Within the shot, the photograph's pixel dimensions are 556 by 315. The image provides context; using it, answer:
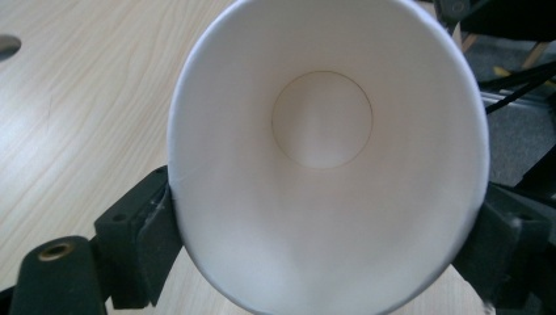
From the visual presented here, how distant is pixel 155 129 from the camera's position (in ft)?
0.892

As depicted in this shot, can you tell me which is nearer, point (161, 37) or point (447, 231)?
point (447, 231)

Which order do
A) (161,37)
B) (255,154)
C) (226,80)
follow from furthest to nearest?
(161,37) → (255,154) → (226,80)

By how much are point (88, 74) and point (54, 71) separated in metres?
0.036

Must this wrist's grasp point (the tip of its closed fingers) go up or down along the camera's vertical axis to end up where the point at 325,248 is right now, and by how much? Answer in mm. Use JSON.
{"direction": "down", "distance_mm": 22}

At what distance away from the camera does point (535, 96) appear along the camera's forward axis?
1214 mm

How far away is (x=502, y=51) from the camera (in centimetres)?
132.1

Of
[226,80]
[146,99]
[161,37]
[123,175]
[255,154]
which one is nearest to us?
[226,80]

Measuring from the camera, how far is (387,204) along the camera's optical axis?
0.302ft

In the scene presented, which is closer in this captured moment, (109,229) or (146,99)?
(109,229)

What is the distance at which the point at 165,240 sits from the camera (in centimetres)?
7.6

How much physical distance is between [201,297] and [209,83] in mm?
176

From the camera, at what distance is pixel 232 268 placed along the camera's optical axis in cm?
8.3

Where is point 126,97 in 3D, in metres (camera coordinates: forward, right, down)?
(0.290, -0.155, -0.061)

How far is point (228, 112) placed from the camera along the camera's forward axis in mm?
90

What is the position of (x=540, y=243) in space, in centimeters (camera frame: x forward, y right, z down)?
(6.0, 5.6, 1.8)

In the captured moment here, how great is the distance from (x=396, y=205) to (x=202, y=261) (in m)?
0.061

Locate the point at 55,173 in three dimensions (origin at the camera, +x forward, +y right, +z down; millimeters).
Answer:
(243, -192, 14)

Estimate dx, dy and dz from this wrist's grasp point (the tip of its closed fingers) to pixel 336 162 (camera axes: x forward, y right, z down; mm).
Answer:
(9, 15, -6)

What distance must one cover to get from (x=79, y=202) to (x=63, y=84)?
14.2 cm

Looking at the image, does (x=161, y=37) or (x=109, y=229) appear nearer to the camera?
(x=109, y=229)

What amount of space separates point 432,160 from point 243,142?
0.059 metres

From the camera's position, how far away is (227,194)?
0.302 feet

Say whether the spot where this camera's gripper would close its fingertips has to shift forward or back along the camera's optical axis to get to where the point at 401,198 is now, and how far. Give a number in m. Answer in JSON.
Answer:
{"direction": "back", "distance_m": 0.025}

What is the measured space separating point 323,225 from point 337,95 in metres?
0.052

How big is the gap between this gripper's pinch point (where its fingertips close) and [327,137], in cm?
2.1

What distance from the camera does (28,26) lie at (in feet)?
1.098
